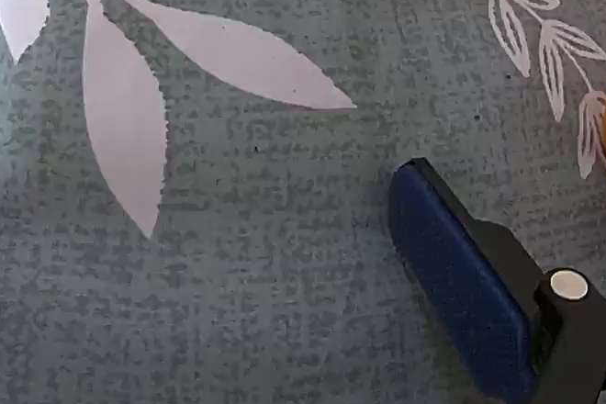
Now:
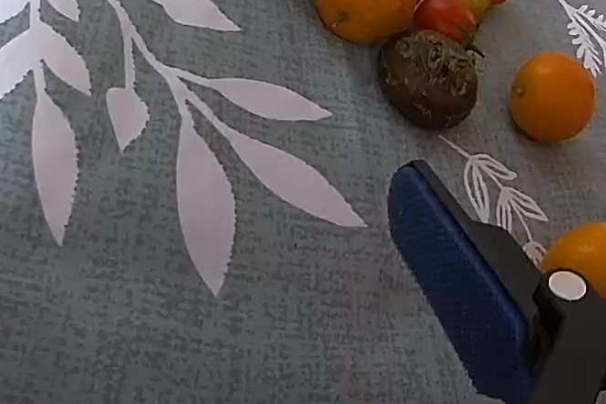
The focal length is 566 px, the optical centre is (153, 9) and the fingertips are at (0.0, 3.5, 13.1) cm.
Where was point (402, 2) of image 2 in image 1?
out of view
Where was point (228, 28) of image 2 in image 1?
out of view
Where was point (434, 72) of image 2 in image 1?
out of view
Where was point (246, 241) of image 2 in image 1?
[184, 155]
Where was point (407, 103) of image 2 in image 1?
out of view
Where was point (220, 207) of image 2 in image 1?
[144, 115]
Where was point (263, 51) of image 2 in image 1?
out of view
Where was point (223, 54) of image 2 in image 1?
out of view
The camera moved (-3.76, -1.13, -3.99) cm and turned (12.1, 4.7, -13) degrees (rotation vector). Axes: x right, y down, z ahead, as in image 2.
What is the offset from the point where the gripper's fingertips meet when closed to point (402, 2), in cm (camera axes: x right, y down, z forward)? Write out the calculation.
Same point in image 1: out of view, so can't triangulate
Estimated depth ≈ 19.6 cm
Right of the camera ≈ 9.2 cm
Down from the camera ≈ -0.2 cm
Offset = (right, down, depth) - fingertips = (9.2, -0.2, 19.6) - (0.0, 3.5, 13.1) = (9.2, -3.7, 6.5) cm
Between the fingers? no
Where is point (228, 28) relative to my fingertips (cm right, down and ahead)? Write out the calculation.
Same point in image 1: out of view, so can't triangulate
Estimated depth ≈ 20.5 cm
Right of the camera = (x - centre x) × depth / focal length = (228 - 153) × 20.5 / 566 = 2.7 cm
Down from the camera = (y - centre y) × depth / focal length = (28 - 9) × 20.5 / 566 = 0.7 cm
Offset = (right, down, depth) - fingertips = (2.7, 0.7, 20.5) - (0.0, 3.5, 13.1) = (2.7, -2.8, 7.4) cm
Between the fingers? no
